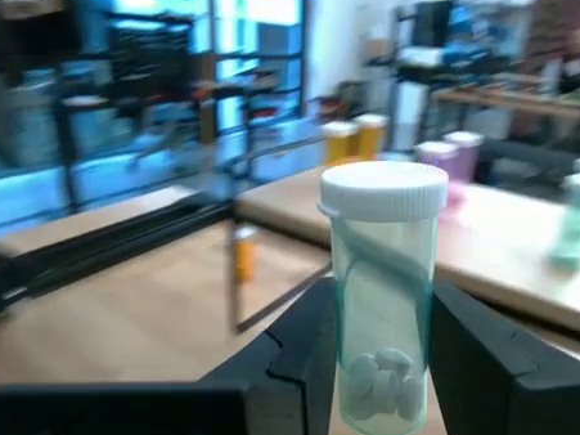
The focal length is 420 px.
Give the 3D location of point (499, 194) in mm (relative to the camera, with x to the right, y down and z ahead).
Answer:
(217, -24, 407)

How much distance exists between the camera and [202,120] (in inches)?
149.94

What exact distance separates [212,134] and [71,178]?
171.8cm

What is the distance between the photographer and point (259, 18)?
4.413m

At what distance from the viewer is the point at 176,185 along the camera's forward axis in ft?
10.977

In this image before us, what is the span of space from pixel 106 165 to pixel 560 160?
349.0 cm

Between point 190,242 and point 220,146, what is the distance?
149.47 inches

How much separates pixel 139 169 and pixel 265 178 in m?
1.068

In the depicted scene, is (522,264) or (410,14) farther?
(410,14)

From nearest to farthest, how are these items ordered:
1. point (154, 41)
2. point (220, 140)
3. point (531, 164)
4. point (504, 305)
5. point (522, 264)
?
point (504, 305), point (522, 264), point (154, 41), point (531, 164), point (220, 140)

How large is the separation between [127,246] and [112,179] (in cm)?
308.9

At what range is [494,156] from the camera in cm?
261.8

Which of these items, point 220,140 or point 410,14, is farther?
point 220,140

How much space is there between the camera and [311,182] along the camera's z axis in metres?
0.421

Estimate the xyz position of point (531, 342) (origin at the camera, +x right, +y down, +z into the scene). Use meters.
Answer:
(0.040, 0.021, 0.065)

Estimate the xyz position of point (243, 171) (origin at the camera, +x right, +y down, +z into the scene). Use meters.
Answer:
(-0.381, -0.390, 3.649)

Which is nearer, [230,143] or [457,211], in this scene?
[457,211]

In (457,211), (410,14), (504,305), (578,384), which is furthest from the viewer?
(410,14)

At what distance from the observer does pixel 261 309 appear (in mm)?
478

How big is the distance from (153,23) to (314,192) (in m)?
2.164

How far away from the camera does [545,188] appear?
291.6cm

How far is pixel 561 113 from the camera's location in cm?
245.8

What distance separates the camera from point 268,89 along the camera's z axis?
3005 millimetres
